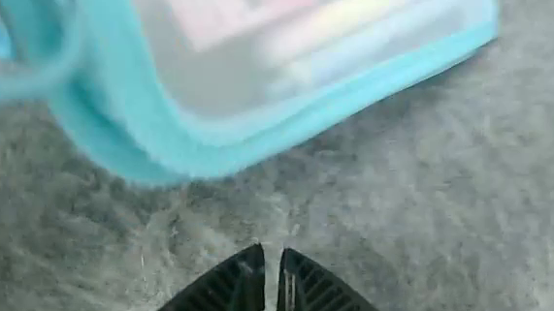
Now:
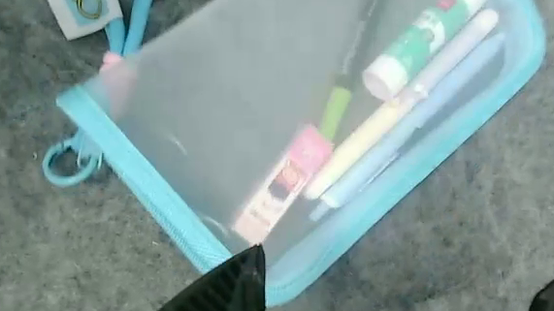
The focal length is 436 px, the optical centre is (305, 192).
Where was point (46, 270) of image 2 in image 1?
out of view
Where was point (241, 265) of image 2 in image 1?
on the gripper
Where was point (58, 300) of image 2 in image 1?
out of view
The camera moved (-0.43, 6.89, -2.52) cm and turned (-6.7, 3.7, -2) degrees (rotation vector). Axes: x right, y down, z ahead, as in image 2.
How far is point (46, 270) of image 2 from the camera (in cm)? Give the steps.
Same point in image 1: out of view, so can't triangulate
Depth: about 18.7 cm
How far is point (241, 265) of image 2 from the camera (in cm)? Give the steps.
Same point in image 1: it moves with the camera, so can't triangulate
Depth: about 11.4 cm
